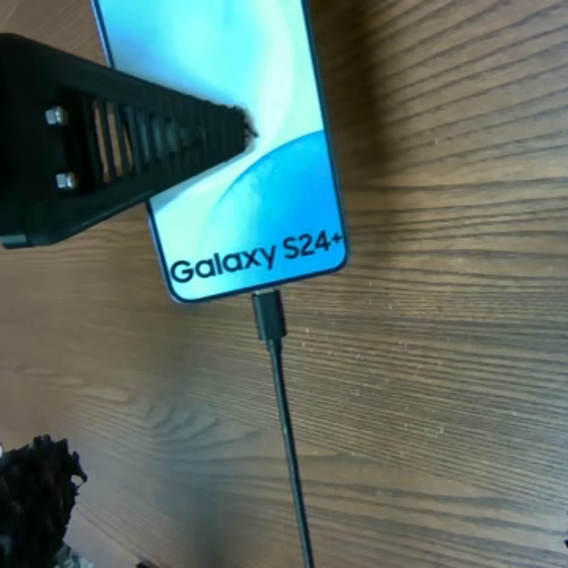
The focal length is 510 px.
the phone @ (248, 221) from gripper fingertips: 12.3 centimeters
